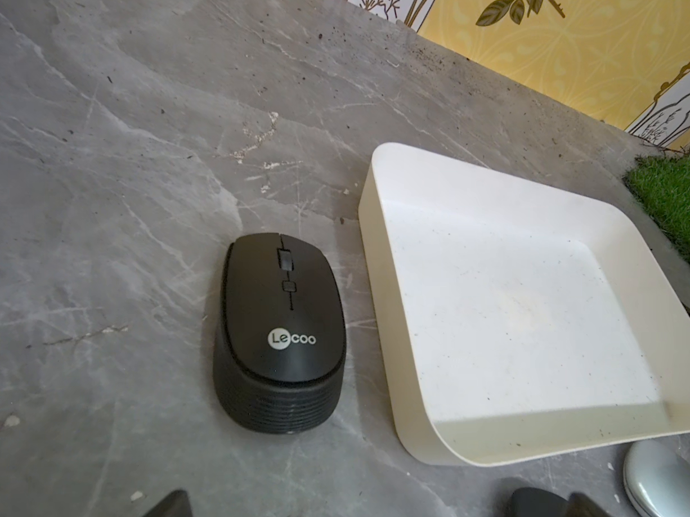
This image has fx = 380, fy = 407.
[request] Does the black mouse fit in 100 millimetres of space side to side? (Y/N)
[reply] Y
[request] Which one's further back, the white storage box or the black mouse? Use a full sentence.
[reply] Looking at the white storage box and the black mouse, the one further back is the white storage box.
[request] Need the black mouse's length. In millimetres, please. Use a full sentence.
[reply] A ruler laid along the black mouse would read about 95 millimetres.
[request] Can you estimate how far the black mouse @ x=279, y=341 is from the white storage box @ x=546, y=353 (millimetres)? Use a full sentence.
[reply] Measured in 3D, the distance from the white storage box @ x=546, y=353 to the black mouse @ x=279, y=341 is 203 millimetres.
